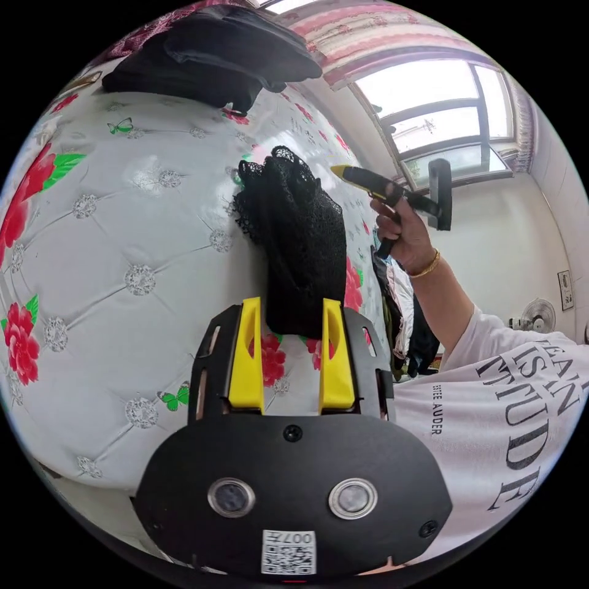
What depth does the camera see the point at (383,301) at?
About 922 millimeters
Which is closer to where the photo was taken from, the point at (420,179) or the point at (183,178)?
The point at (183,178)
What's the distance to the point at (426,355) from the camera position?
About 977 millimeters
How do the point at (419,183) and the point at (171,189) compare, which is closer to the camera?
The point at (171,189)
How long would a straight line from the point at (171,189) to the point at (420,179) be?
About 2801 millimeters
i need the depth for the point at (280,401)
About 284 millimeters
The point at (419,183) to the point at (280,401), how far?
About 2752 millimeters
